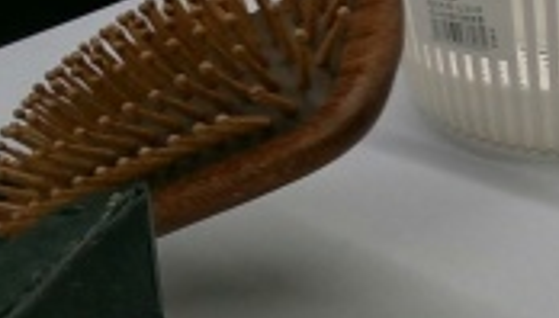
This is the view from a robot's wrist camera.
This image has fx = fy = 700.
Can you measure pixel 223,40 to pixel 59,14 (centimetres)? Approx. 131.3 centimetres.
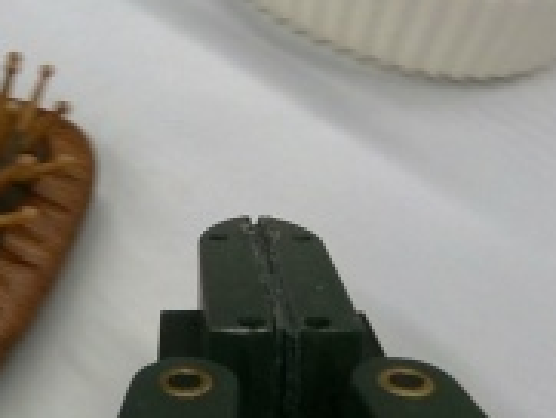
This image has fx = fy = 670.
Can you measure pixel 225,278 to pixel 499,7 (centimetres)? Approx. 13.1 centimetres.
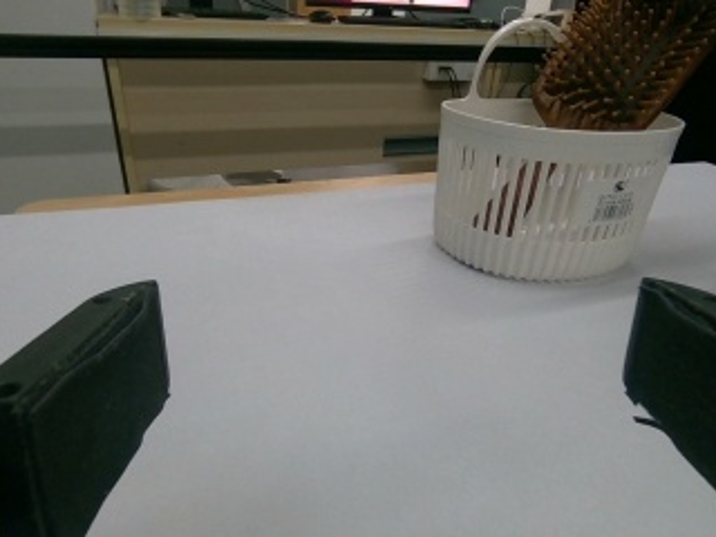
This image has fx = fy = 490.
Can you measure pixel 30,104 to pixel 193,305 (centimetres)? Approx. 121.0 centimetres.
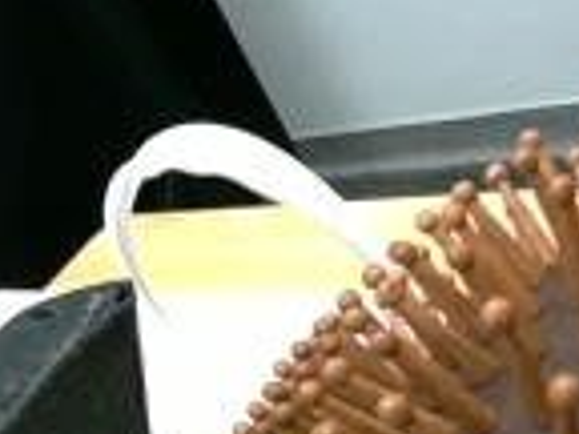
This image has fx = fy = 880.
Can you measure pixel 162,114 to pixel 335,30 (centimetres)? Approx. 34.8 centimetres.
